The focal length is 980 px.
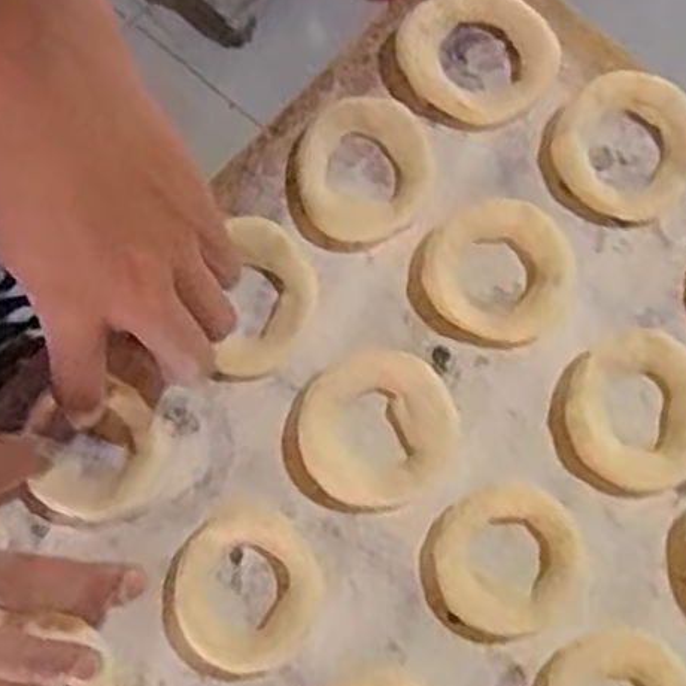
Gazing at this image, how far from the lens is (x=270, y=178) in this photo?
1.478 ft

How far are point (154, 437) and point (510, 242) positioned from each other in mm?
180

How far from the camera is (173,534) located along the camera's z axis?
425 millimetres

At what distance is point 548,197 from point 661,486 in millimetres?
136

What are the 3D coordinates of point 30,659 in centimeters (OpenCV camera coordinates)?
(-11.5, 11.6, 36.5)

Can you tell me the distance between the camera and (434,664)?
16.27 inches

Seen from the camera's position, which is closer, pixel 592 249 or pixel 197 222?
pixel 197 222

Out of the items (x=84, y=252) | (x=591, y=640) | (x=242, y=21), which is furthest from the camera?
(x=242, y=21)

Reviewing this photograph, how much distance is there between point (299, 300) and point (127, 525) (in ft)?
0.400

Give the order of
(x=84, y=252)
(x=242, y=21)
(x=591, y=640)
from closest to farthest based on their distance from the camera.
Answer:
(x=84, y=252)
(x=591, y=640)
(x=242, y=21)

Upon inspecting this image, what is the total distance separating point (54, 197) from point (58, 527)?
0.490 ft

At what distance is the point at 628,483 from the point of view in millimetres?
421

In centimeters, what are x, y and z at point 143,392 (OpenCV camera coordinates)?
(-8.7, 2.1, 42.8)

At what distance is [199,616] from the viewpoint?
16.11 inches

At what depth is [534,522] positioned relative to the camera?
16.40 inches

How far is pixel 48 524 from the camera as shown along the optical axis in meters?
0.425

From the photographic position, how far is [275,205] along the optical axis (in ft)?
1.468

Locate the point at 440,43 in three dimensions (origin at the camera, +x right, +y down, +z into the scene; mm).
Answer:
(46, -142, 459)

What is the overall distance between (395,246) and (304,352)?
63 millimetres

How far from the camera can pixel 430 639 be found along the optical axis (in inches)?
16.32

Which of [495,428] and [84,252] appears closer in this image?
[84,252]

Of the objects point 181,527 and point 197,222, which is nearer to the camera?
point 197,222

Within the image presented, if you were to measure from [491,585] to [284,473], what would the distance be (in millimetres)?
98
